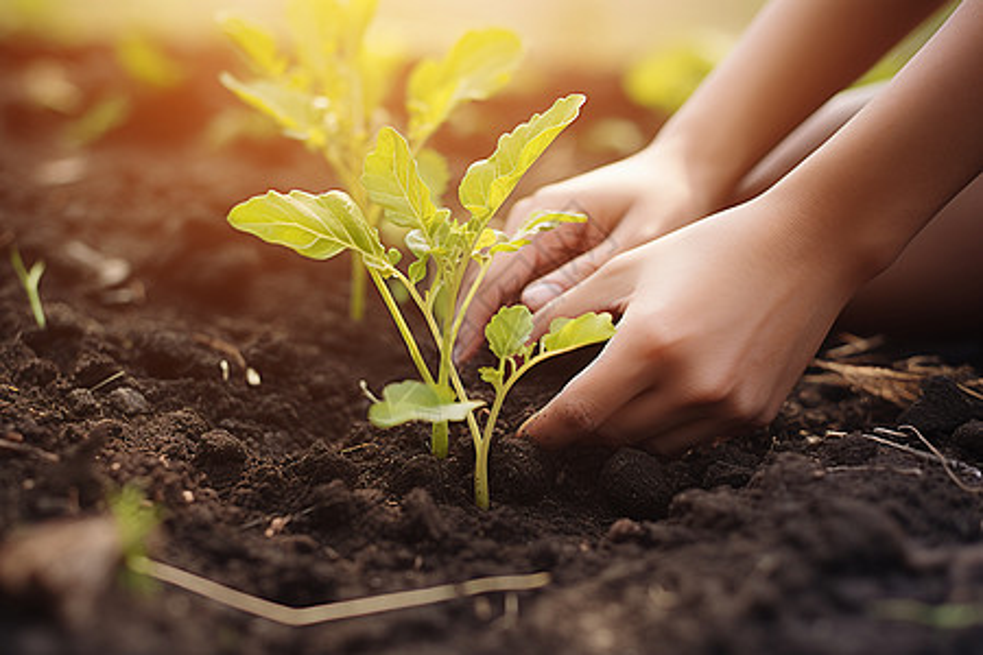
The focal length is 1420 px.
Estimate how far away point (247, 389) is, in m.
0.74
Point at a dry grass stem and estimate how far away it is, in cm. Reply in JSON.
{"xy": [341, 605], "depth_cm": 54.0}
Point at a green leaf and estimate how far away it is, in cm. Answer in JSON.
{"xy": [311, 225], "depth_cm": 60.0}
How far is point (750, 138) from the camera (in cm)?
82.1
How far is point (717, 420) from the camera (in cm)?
64.6
